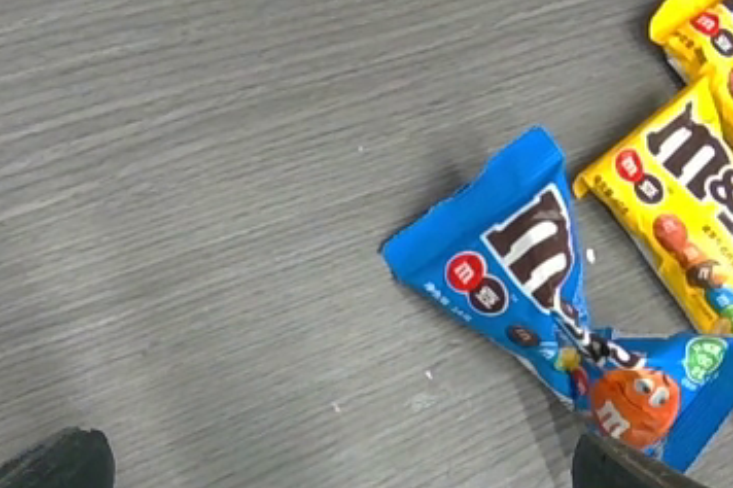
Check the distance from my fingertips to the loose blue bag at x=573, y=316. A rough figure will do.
It measures 13 centimetres.
